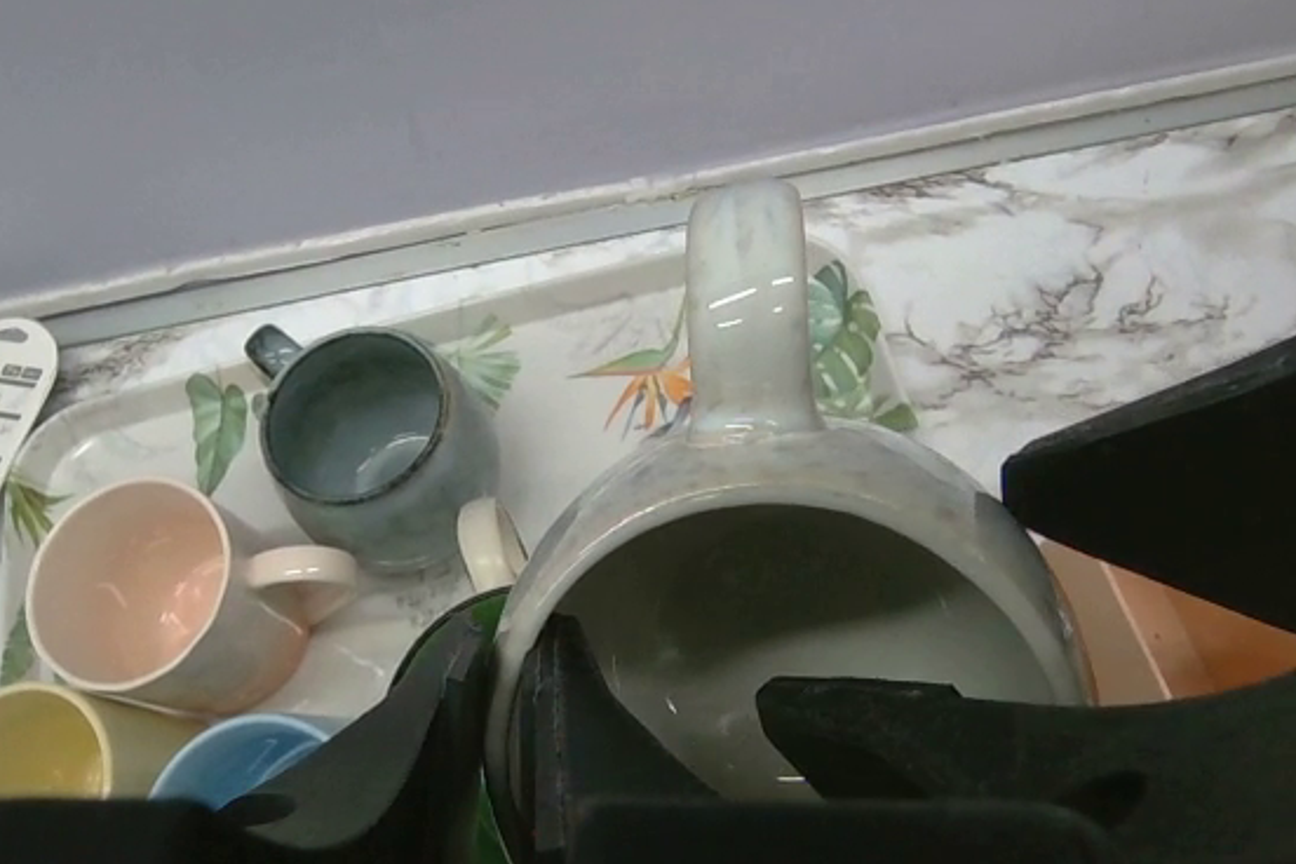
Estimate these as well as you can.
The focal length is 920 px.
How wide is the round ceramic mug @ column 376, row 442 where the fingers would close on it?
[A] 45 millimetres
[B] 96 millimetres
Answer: B
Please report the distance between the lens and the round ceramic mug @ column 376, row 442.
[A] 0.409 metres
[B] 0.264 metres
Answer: A
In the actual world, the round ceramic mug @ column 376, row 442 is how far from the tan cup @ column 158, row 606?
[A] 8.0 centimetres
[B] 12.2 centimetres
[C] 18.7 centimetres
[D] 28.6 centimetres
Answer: B
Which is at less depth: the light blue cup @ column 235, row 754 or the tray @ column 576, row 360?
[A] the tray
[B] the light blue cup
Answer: B
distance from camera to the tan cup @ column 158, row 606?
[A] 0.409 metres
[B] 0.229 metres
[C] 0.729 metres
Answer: A
